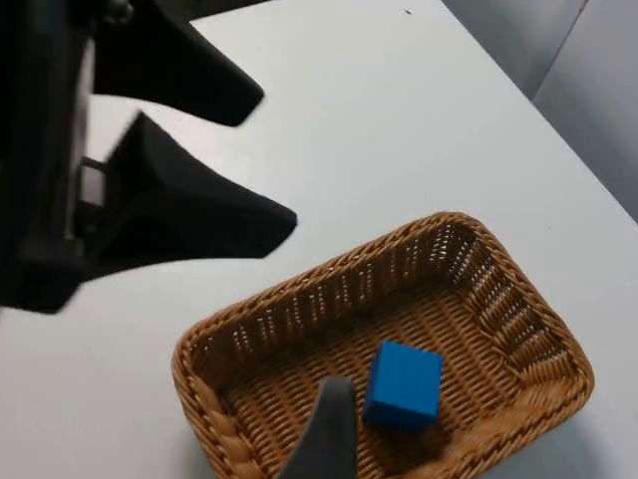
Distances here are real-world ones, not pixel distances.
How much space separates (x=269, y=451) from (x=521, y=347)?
23.6 cm

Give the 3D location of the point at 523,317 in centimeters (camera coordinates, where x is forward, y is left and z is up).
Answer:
(53.1, -17.7, -6.8)

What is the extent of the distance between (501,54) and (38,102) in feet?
2.573

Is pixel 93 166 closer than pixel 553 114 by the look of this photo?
Yes

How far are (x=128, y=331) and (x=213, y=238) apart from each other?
362 millimetres

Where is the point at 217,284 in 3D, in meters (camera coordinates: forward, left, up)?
(0.563, 0.094, -0.042)

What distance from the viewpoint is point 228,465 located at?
416mm

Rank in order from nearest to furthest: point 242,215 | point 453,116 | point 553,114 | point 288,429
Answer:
point 242,215 → point 288,429 → point 453,116 → point 553,114

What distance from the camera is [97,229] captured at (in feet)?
0.529

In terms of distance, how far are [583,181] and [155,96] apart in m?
0.563

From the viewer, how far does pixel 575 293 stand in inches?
23.94

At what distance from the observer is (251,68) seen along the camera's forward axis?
713 millimetres

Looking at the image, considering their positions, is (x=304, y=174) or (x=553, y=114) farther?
(x=553, y=114)

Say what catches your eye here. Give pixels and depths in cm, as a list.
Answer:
- basket (198, 365): 46.8 cm
- blue cube (403, 386): 46.6 cm

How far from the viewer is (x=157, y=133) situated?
170 millimetres

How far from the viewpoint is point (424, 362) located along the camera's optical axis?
18.84 inches

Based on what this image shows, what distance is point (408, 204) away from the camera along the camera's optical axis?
0.640m

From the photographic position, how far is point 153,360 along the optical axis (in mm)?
519
